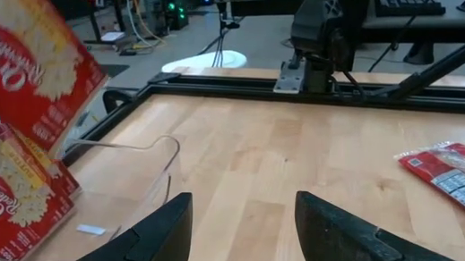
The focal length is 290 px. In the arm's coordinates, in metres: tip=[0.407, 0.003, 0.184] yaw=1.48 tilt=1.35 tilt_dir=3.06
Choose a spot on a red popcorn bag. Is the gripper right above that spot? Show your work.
Red popcorn bag: at (460, 169)
Spot straight below the gripper: below the picture
Error right in the picture ≈ 0.286 m
Error up in the picture ≈ 0.216 m
Picture right, in the arm's axes = (cos(yaw), sin(yaw)) = (cos(1.48), sin(1.48)) = (0.091, 0.996)
Picture up, in the arm's axes = (-sin(yaw), cos(yaw)) = (-0.996, 0.091)
Move = error right × picture right + error up × picture up = 0.286 × (0.091, 0.996) + 0.216 × (-0.996, 0.091) = (-0.189, 0.305) m
Target = tip + move = (0.407, 0.003) + (-0.189, 0.305) = (0.218, 0.308) m
Length of the move = √((-0.189)² + 0.305²) = 0.359 m
Lined up (within 0.02 m)? 0.359 ≥ 0.02, so no
